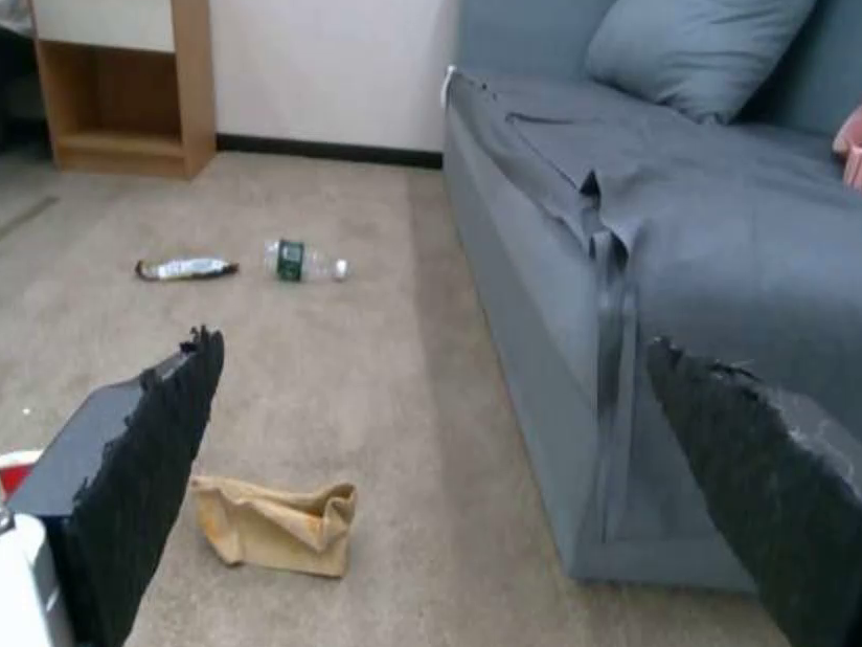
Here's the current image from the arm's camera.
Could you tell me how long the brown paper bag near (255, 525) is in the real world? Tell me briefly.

166 millimetres.

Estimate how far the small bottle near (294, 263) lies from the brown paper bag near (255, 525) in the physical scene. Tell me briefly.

Approximately 597 millimetres.

